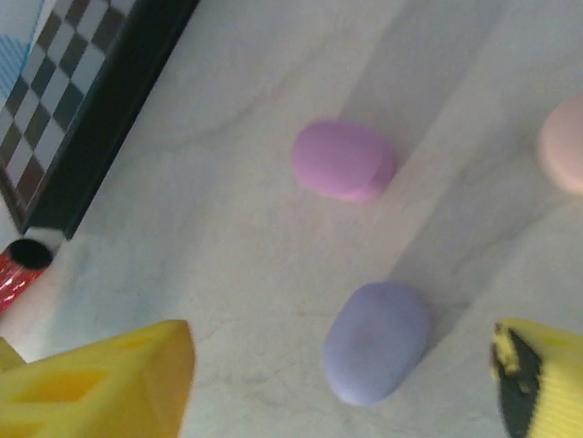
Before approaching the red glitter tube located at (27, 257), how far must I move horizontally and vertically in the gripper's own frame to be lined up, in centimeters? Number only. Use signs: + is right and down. [-29.7, 16.5]
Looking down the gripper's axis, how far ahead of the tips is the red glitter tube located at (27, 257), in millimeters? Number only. 254
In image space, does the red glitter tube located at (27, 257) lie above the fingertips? yes
